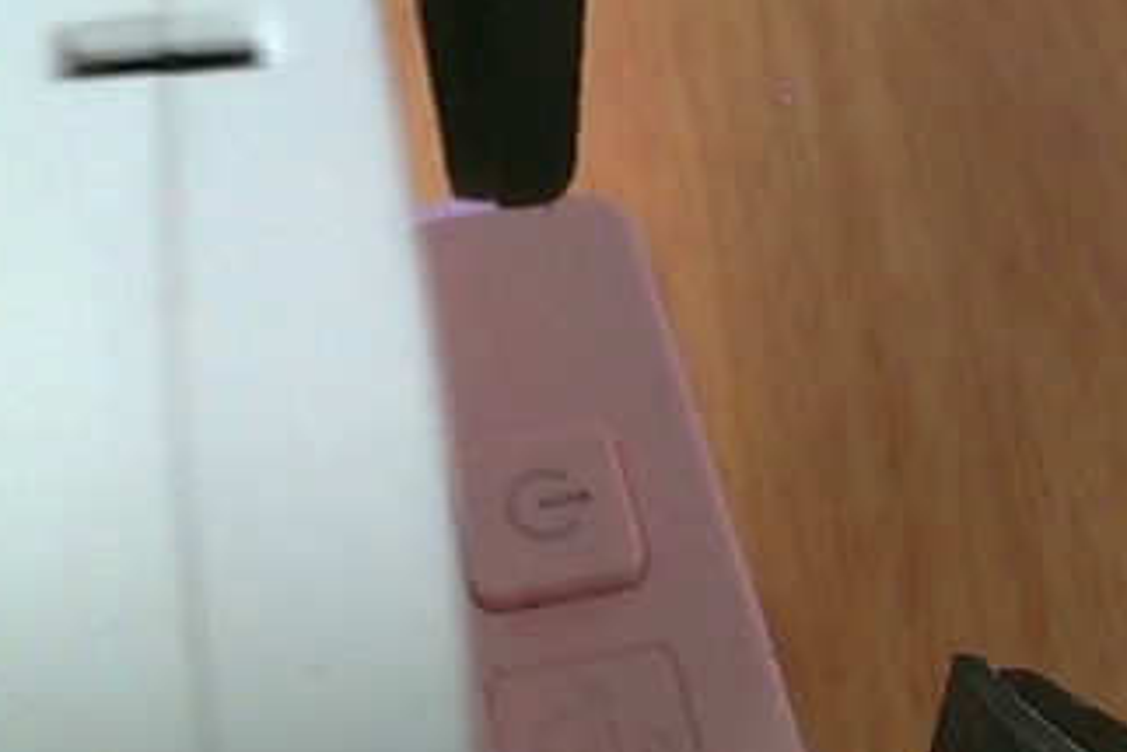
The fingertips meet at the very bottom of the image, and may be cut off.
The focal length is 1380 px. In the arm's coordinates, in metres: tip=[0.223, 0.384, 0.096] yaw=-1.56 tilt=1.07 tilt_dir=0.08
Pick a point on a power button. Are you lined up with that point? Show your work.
Power button: at (547, 501)
Where the gripper would land if it went straight down: (369, 750)
Error right in the image ≈ 0.013 m
Error up in the image ≈ 0.015 m
Image right, in the arm's axes = (cos(yaw), sin(yaw)) = (cos(-1.56), sin(-1.56)) = (0.011, -1.000)
Image up, in the arm's axes = (-sin(yaw), cos(yaw)) = (1.000, 0.011)
Move = error right · image right + error up · image up = 0.013 · (0.011, -1.000) + 0.015 · (1.000, 0.011) = (0.015, -0.013) m
New position = tip + move = (0.223, 0.384) + (0.015, -0.013) = (0.238, 0.371) m
Length of the move = √(0.015² + (-0.013)²) = 0.01985 m
Lined up (within 0.02 m)? 0.01985 < 0.02, so yes
